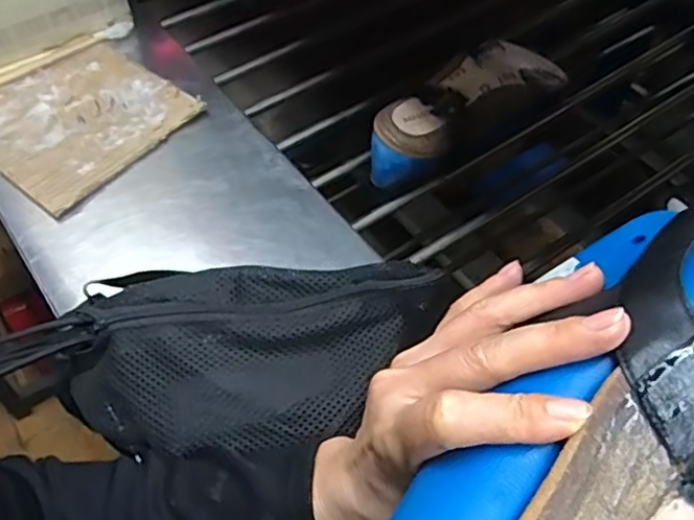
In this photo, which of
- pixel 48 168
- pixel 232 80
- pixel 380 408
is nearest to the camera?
pixel 380 408

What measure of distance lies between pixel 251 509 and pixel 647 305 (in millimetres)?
195

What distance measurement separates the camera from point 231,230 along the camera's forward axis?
55.3 cm

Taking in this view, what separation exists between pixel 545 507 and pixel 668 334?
0.067 meters

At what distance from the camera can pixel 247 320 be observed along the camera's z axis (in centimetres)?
40.5

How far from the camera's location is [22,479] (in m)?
0.326

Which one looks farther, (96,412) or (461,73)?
(461,73)

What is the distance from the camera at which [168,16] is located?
2.617 feet

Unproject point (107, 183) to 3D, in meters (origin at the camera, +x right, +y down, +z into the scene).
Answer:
(-0.213, -0.068, 0.573)

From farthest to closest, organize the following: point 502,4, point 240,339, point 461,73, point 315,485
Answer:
point 502,4 > point 461,73 > point 240,339 > point 315,485

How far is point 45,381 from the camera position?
1.507ft

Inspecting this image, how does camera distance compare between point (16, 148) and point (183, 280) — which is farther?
point (16, 148)

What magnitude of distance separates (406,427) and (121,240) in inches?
15.48

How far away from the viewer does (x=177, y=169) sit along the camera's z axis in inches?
23.16

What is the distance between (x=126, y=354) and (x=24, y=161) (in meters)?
0.282

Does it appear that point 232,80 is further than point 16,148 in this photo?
Yes

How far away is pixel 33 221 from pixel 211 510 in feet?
1.132

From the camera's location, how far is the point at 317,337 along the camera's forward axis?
406mm

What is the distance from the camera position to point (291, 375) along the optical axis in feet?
1.323

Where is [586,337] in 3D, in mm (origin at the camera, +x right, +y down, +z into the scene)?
(77, 25, 208)

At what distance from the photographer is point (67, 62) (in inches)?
26.17

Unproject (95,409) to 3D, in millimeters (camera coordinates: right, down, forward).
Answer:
(-163, 97, 418)

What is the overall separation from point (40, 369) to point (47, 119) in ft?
0.889
